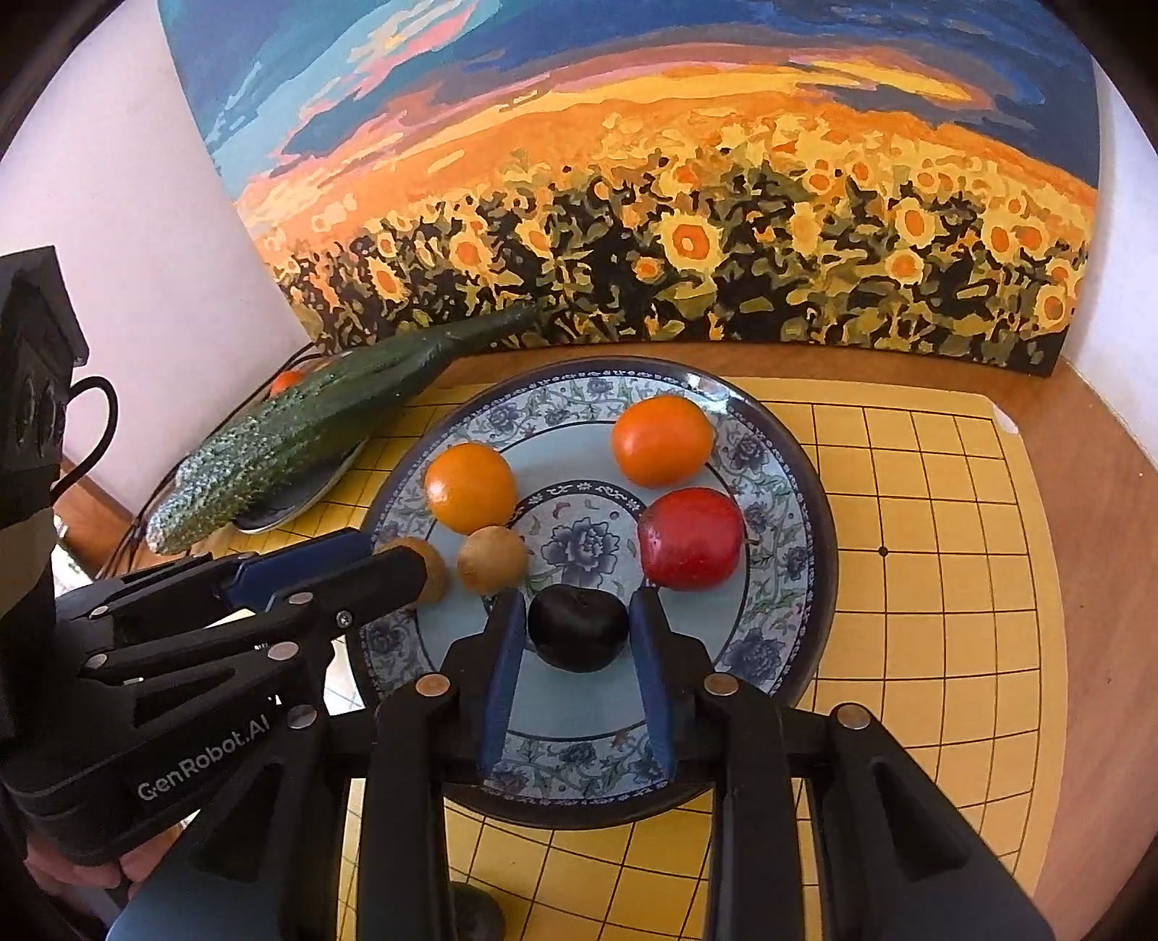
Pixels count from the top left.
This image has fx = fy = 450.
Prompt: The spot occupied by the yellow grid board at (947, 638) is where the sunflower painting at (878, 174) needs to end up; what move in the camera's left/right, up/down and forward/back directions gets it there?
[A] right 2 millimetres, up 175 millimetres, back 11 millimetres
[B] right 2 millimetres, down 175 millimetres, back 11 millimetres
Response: [B] right 2 millimetres, down 175 millimetres, back 11 millimetres

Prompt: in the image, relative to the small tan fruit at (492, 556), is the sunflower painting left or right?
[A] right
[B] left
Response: [A] right

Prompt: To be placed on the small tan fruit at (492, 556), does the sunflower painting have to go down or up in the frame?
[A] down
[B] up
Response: [A] down

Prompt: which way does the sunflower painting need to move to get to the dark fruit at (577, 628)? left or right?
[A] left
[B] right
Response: [A] left

